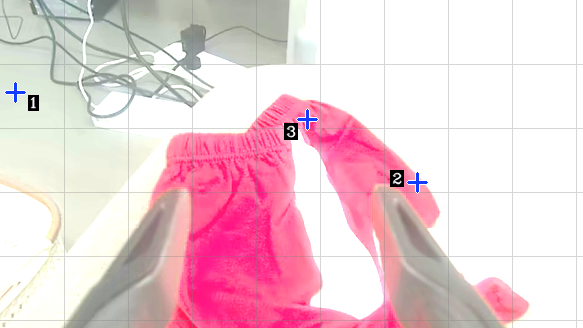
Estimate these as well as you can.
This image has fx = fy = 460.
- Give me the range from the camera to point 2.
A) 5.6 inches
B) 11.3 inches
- B
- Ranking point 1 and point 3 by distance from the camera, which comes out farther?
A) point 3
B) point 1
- B
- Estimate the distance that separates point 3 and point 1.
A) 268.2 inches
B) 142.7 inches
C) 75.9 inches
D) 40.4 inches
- D
